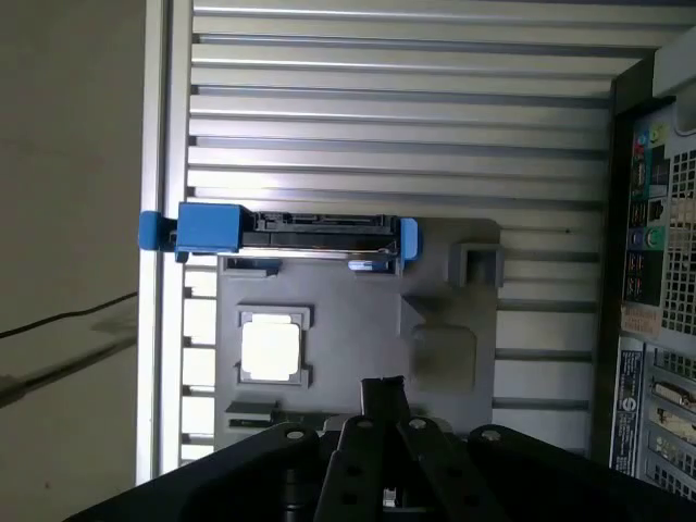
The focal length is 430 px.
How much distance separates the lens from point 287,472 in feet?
0.35

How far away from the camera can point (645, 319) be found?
0.28 m

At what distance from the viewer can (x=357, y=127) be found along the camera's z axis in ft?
1.09

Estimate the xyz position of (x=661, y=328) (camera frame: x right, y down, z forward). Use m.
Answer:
(0.199, 0.039, 0.270)

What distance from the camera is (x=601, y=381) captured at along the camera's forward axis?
0.32 meters

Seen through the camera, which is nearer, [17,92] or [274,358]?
[274,358]

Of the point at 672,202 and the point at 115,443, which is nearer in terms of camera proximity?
the point at 672,202

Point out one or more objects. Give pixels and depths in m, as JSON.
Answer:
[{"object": "small square silver chip", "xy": [269, 349], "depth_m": 0.320}, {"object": "disk", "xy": [317, 231], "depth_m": 0.184}, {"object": "fixture plate", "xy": [359, 294], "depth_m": 0.331}]

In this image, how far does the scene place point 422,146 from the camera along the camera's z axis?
332 millimetres

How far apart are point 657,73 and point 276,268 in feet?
0.92

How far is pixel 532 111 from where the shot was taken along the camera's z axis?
32.9cm

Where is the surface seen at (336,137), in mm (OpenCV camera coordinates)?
(-8, -100, 333)

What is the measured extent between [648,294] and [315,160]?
252 millimetres

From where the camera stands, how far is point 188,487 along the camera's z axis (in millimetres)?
87

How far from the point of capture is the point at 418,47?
330 millimetres

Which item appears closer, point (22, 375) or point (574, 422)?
point (574, 422)

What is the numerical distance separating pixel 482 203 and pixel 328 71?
0.16m

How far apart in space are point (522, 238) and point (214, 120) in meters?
0.26
